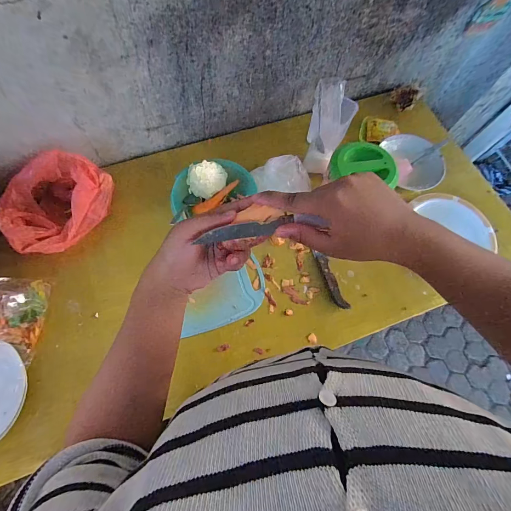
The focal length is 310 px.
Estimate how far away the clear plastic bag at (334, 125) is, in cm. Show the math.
Endpoints: (340, 79), (322, 173)
Physical size ≈ 22.5 cm
Size in pixels = √((340 − 322)² + (173 − 79)²) = 96 px
Distance from the camera = focal length × physical size ÷ size in pixels = 310 × 22.5 ÷ 96 = 72.7 cm
